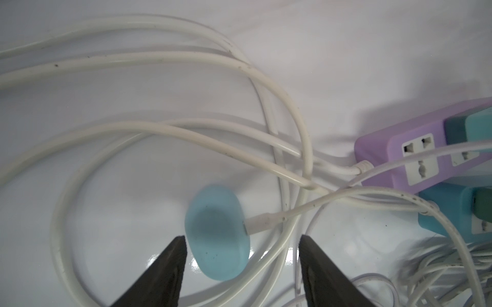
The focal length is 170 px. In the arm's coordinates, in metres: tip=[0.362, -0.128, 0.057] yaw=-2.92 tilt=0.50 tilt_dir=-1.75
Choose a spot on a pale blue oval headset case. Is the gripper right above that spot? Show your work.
Pale blue oval headset case: pixel (218, 233)
Where the gripper would land: (237, 231)
Error right in the image ≈ -0.012 m
Error up in the image ≈ 0.000 m
Image right, in the arm's axes = (cos(yaw), sin(yaw)) = (cos(-2.92), sin(-2.92)) = (-0.976, -0.220)
Image up, in the arm's axes = (-sin(yaw), cos(yaw)) = (0.220, -0.976)
Move = error right × image right + error up × image up = -0.012 × (-0.976, -0.220) + 0.000 × (0.220, -0.976) = (0.012, 0.003) m
New position = tip + move = (0.362, -0.128) + (0.012, 0.003) = (0.374, -0.125) m
Distance to move = √(0.012² + 0.003²) = 0.012 m
Lined up (within 0.02 m)? 0.012 < 0.02, so yes
